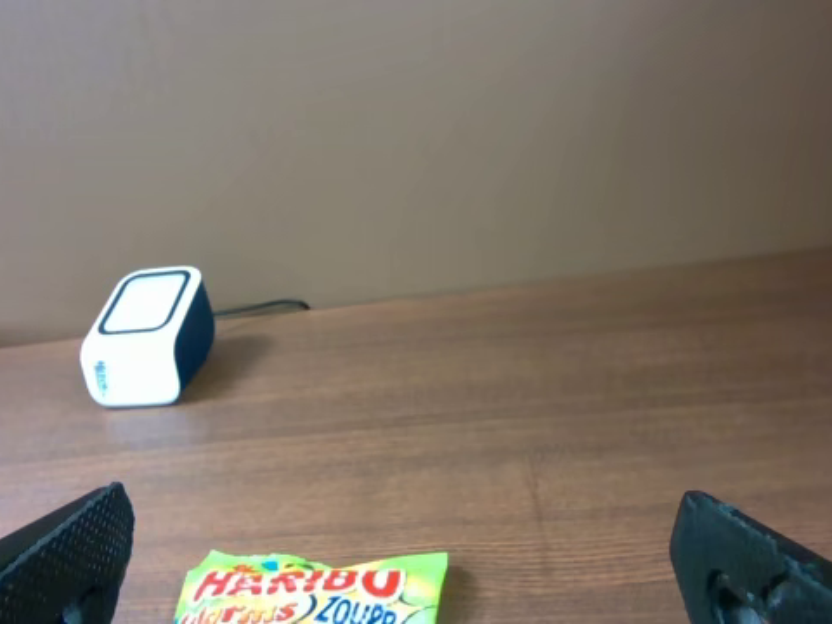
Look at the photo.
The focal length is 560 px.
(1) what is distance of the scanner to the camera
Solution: 482 mm.
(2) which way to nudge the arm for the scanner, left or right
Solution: Left.
